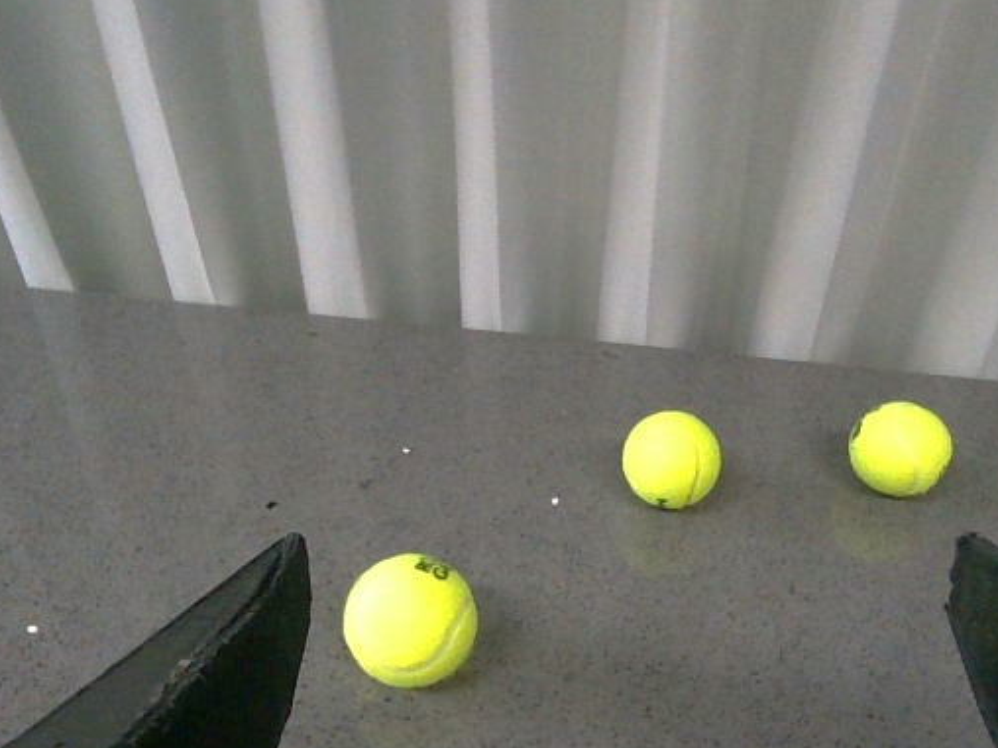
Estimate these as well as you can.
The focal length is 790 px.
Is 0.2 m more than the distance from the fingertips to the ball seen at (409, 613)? No.
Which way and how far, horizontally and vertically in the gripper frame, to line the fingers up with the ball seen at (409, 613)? Left by 0.076 m, then down by 0.205 m.
